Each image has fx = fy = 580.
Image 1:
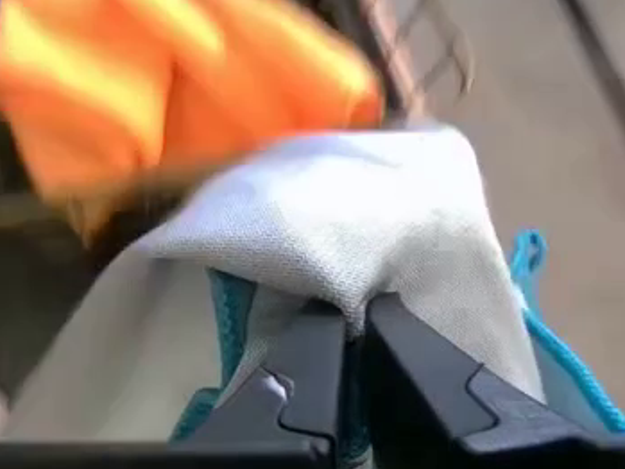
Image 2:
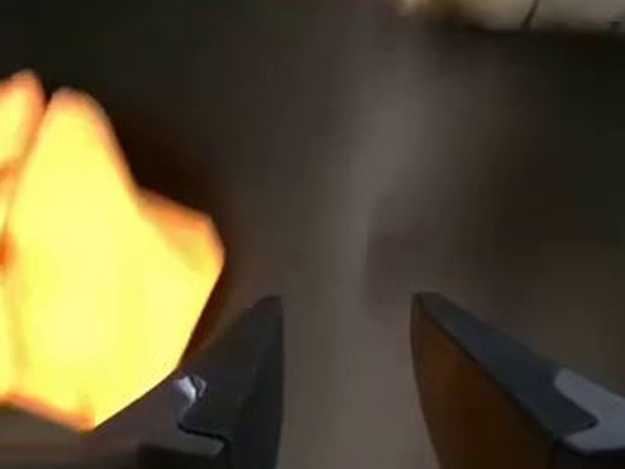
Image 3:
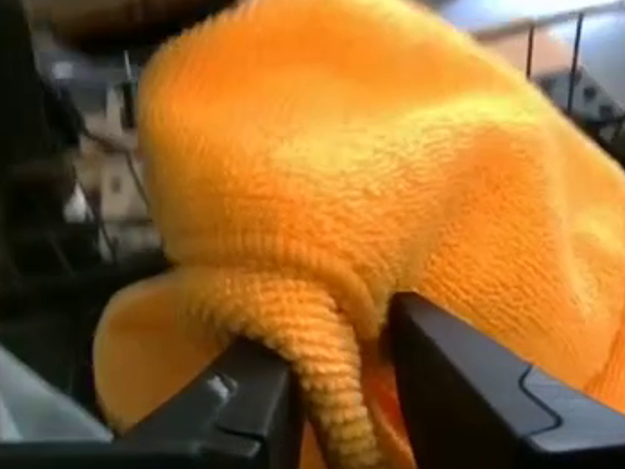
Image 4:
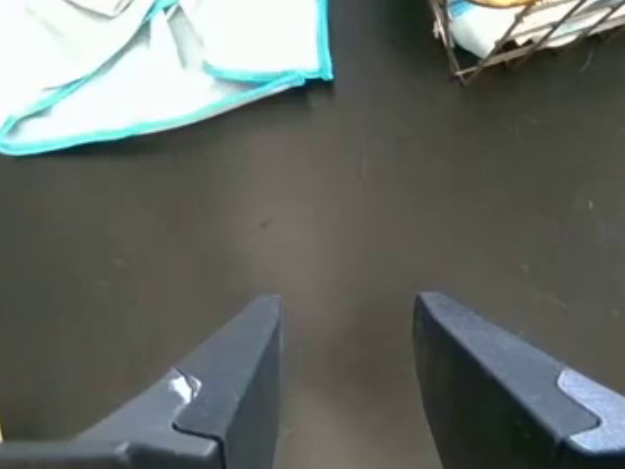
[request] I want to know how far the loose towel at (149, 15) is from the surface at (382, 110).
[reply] A string stretched from the loose towel at (149, 15) to the surface at (382, 110) would measure 13.3 cm.
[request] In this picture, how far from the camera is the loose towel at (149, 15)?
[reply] The estimated depth of the loose towel at (149, 15) from the camera is 30.5 cm.
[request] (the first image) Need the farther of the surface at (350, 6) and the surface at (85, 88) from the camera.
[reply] Between the surface at (350, 6) and the surface at (85, 88), the more distant from the lens is the surface at (350, 6).
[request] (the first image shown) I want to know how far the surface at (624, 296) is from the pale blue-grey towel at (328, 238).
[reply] The distance from the surface at (624, 296) to the pale blue-grey towel at (328, 238) is 141.3 cm.
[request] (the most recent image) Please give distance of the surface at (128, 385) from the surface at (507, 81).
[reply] The 3D distance between the surface at (128, 385) and the surface at (507, 81) comes to 25.4 cm.
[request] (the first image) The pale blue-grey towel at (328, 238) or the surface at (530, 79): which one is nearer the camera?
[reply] Of the pale blue-grey towel at (328, 238) and the surface at (530, 79), the one in front from the camera's view is the pale blue-grey towel at (328, 238).
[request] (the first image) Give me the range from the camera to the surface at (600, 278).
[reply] The surface at (600, 278) is at a depth of 132.5 cm.
